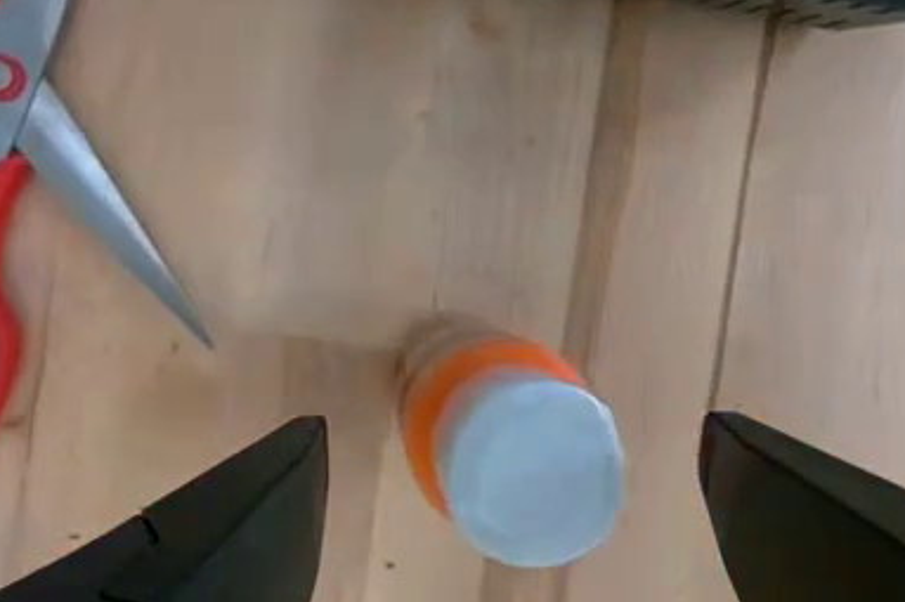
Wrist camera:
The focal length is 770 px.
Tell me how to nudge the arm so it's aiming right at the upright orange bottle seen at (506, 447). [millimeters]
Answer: Go 4 millimetres to the left and 3 millimetres up.
